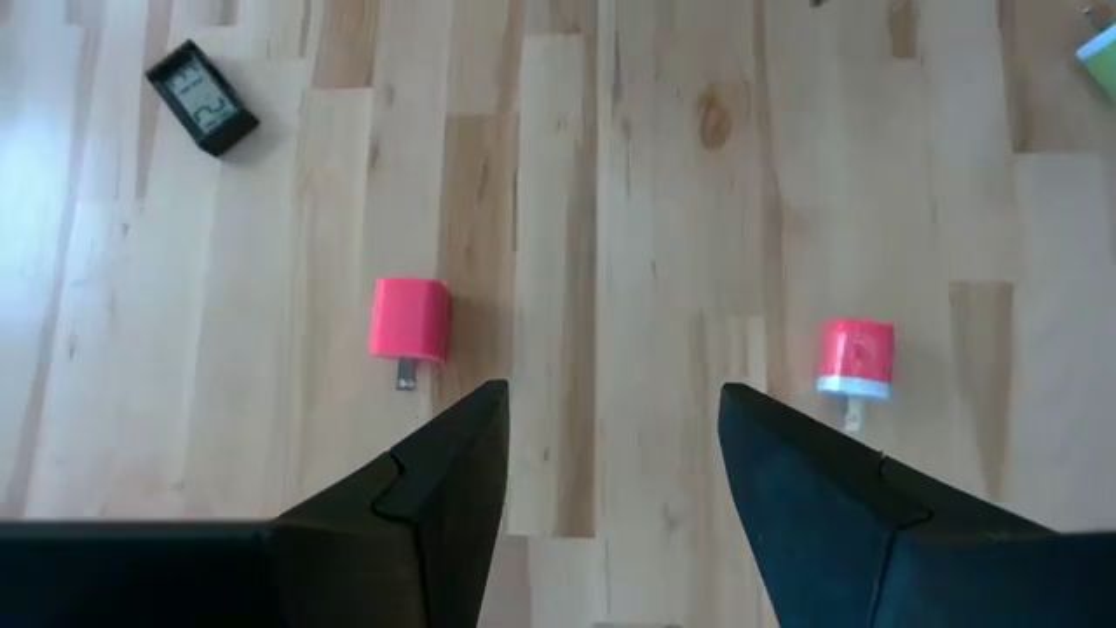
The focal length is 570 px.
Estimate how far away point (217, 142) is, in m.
0.324
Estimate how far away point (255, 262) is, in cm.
32.0
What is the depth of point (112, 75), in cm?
34.6
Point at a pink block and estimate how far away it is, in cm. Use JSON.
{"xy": [408, 334], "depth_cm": 27.2}
